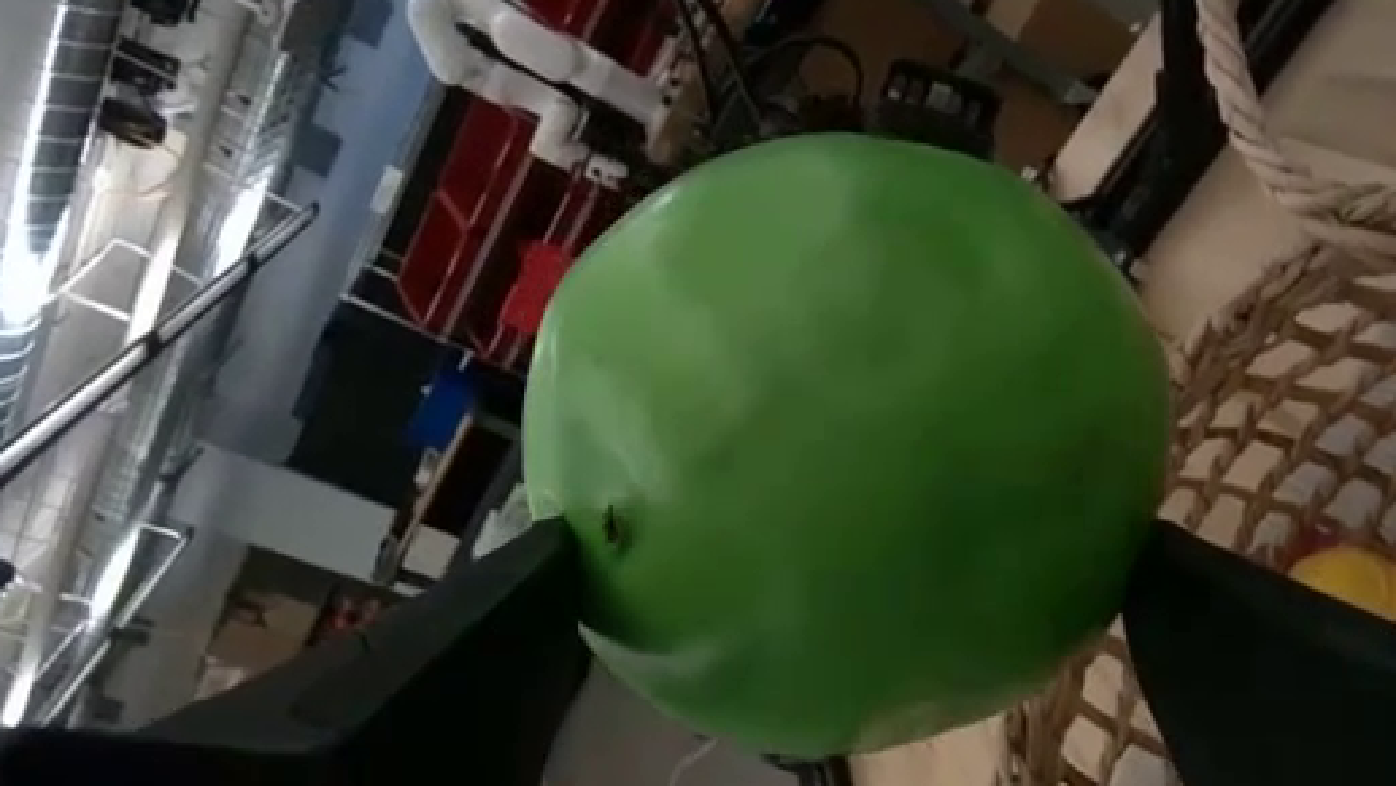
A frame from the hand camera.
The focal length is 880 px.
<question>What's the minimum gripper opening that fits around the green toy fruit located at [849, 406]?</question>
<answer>6.6 cm</answer>
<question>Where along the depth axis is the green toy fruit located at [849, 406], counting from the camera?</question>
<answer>8.5 cm</answer>
